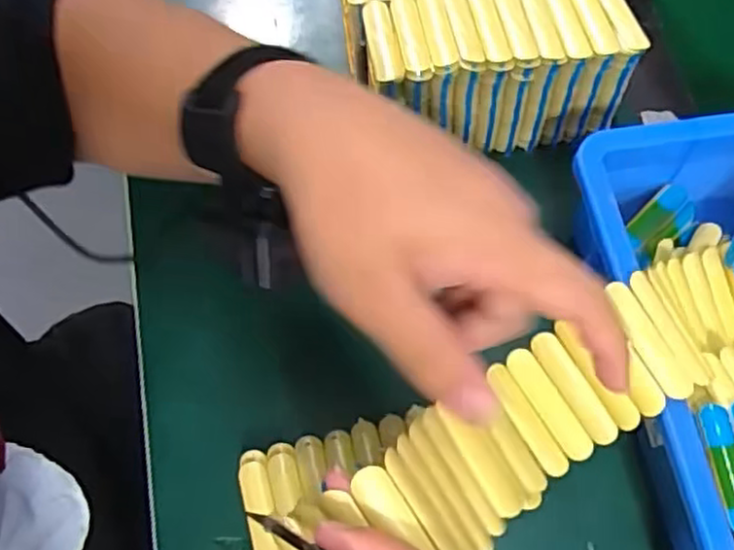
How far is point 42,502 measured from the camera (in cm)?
43.2

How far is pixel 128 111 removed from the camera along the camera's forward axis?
351 mm

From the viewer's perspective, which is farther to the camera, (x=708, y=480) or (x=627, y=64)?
(x=627, y=64)

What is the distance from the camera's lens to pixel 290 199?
0.871ft

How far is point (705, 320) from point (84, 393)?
16.47 inches

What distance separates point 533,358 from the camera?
1.176 feet

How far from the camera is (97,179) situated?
69.1 cm

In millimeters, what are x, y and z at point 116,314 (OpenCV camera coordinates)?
(-230, 37, 661)

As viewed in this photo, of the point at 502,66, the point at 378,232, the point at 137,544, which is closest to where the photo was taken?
the point at 378,232

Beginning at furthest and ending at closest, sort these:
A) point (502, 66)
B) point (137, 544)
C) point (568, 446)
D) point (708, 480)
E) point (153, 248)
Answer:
point (137, 544)
point (153, 248)
point (502, 66)
point (568, 446)
point (708, 480)

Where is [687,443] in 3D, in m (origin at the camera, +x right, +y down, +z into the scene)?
(0.148, 0.078, 0.313)

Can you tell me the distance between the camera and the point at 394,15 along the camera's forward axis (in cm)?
41.5

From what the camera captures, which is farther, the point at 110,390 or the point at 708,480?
the point at 110,390

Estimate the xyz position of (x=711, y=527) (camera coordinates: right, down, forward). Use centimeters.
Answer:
(15.4, 11.3, 30.3)

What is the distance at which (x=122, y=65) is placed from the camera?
1.170 ft

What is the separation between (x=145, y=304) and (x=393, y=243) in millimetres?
237

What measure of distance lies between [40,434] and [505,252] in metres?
0.341

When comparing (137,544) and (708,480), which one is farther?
(137,544)

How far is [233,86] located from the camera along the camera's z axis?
289 millimetres

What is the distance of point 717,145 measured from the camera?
386 mm

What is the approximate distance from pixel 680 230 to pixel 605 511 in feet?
0.565

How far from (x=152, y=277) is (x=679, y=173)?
32.5 centimetres

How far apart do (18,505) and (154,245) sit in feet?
0.553
